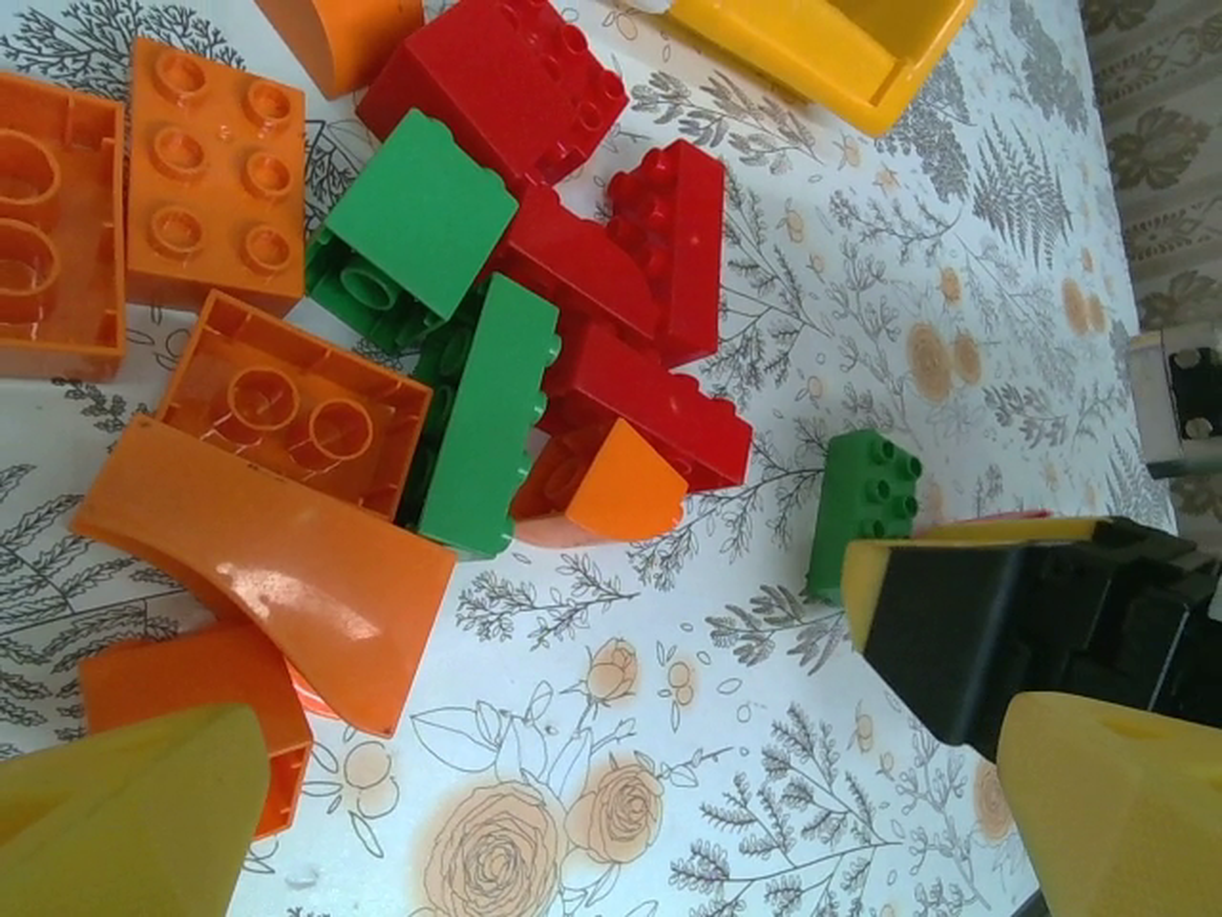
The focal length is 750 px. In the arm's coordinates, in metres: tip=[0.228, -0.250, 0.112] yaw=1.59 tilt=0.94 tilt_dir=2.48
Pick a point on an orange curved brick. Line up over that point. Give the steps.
Orange curved brick: pixel (337, 583)
Spot straight below the gripper: (409, 699)
Gap right in the picture ≈ -0.016 m
Gap up in the picture ≈ 0.021 m
Picture right, in the arm's axes = (cos(yaw), sin(yaw)) = (cos(1.59), sin(1.59)) = (-0.019, 1.000)
Picture up, in the arm's axes = (-sin(yaw), cos(yaw)) = (-1.000, -0.019)
Move = gap right × picture right + gap up × picture up = -0.016 × (-0.019, 1.000) + 0.021 × (-1.000, -0.019) = (-0.021, -0.016) m
New position = tip + move = (0.228, -0.250) + (-0.021, -0.016) = (0.207, -0.266) m
Distance to move = √((-0.021)² + (-0.016)²) = 0.026 m
Lined up before moving (within 0.02 m)? 0.026 ≥ 0.02, so no
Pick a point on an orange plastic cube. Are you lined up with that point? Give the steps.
Orange plastic cube: pixel (218, 132)
Spot straight below the gripper: (409, 699)
Gap right in the picture ≈ -0.042 m
Gap up in the picture ≈ 0.112 m
Picture right, in the arm's axes = (cos(yaw), sin(yaw)) = (cos(1.59), sin(1.59)) = (-0.019, 1.000)
Picture up, in the arm's axes = (-sin(yaw), cos(yaw)) = (-1.000, -0.019)
Move = gap right × picture right + gap up × picture up = -0.042 × (-0.019, 1.000) + 0.112 × (-1.000, -0.019) = (-0.111, -0.044) m
New position = tip + move = (0.228, -0.250) + (-0.111, -0.044) = (0.117, -0.294) m
Distance to move = √((-0.111)² + (-0.044)²) = 0.119 m
Lined up (within 0.02 m)? 0.119 ≥ 0.02, so no
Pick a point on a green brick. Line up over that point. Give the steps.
Green brick: pixel (867, 501)
Spot straight below the gripper: (409, 699)
Gap right in the picture ≈ 0.181 m
Gap up in the picture ≈ 0.058 m
Picture right, in the arm's axes = (cos(yaw), sin(yaw)) = (cos(1.59), sin(1.59)) = (-0.019, 1.000)
Picture up, in the arm's axes = (-sin(yaw), cos(yaw)) = (-1.000, -0.019)
Move = gap right × picture right + gap up × picture up = 0.181 × (-0.019, 1.000) + 0.058 × (-1.000, -0.019) = (-0.061, 0.180) m
New position = tip + move = (0.228, -0.250) + (-0.061, 0.180) = (0.167, -0.070) m
Distance to move = √((-0.061)² + 0.180²) = 0.190 m
Lined up before moving (within 0.02 m)? 0.190 ≥ 0.02, so no
